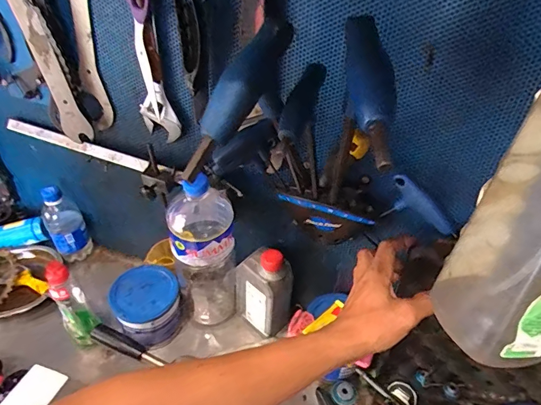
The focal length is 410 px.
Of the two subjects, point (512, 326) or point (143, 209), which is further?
point (143, 209)

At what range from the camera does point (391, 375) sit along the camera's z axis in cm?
58.7

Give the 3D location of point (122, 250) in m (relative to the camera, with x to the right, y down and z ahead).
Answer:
(-0.294, 0.095, 0.817)

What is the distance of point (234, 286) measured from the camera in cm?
65.9

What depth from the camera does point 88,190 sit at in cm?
72.4

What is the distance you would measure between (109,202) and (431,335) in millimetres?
572

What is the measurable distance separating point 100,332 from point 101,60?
0.41 meters

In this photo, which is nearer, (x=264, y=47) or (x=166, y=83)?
(x=264, y=47)

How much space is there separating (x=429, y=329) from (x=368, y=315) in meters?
0.18

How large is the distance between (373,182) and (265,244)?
0.21m

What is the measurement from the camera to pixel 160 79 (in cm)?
54.4

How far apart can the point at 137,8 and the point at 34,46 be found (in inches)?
7.00

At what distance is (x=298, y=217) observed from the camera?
0.59 m

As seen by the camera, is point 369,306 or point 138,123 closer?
point 369,306

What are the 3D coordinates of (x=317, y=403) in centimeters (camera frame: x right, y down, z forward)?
(7.0, 30.0, 61.4)

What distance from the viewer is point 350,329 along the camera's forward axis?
409 mm

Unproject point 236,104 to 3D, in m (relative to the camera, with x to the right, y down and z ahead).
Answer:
(-0.025, -0.072, 0.300)

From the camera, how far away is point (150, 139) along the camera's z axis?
60.1 centimetres

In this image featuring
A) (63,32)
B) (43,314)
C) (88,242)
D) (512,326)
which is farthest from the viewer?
(88,242)

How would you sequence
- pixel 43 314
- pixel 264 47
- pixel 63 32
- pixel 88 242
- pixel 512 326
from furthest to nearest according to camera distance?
1. pixel 88 242
2. pixel 43 314
3. pixel 63 32
4. pixel 264 47
5. pixel 512 326

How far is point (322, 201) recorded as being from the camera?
0.50m

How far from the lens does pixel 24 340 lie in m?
0.68

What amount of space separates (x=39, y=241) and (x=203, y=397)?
60.2 centimetres
